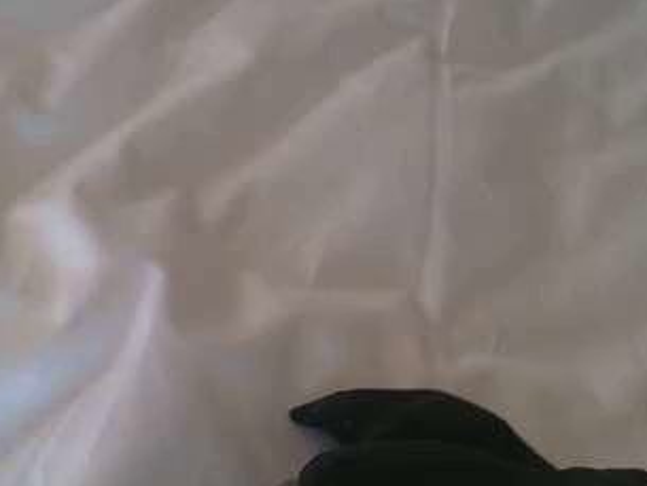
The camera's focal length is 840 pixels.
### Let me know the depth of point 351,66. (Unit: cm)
roughly 52.7 cm

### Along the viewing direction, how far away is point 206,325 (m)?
roughly 0.305 m

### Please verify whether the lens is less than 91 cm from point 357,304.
yep

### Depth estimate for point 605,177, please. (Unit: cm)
roughly 57.1 cm

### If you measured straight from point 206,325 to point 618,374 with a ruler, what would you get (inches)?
roughly 8.9 in

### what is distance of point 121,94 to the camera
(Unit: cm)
roughly 42.6 cm

